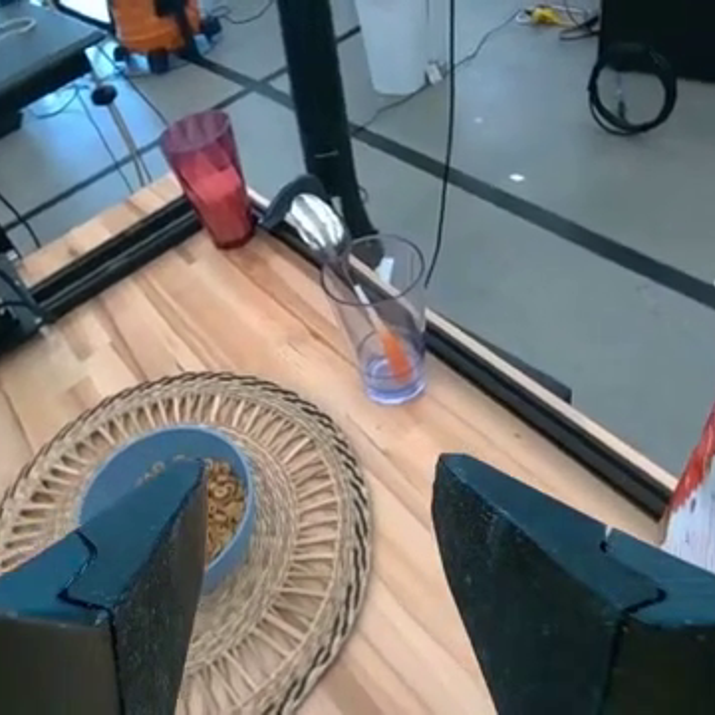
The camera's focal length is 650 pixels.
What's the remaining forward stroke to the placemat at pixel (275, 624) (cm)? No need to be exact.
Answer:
Approximately 31 cm.
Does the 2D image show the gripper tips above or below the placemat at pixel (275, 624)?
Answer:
Above.
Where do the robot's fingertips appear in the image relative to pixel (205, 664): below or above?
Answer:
Above.
